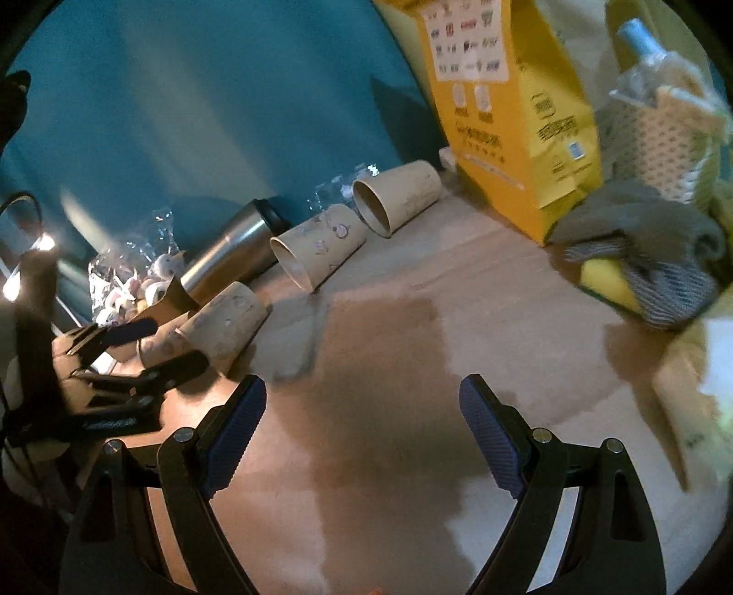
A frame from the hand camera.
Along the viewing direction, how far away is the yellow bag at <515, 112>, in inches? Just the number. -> 5.5
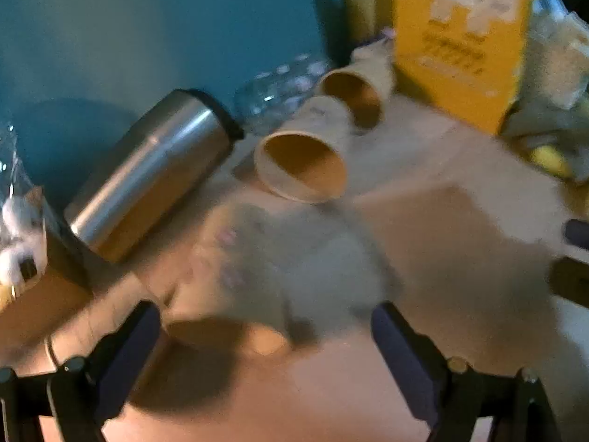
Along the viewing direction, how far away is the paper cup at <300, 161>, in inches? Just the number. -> 9.1
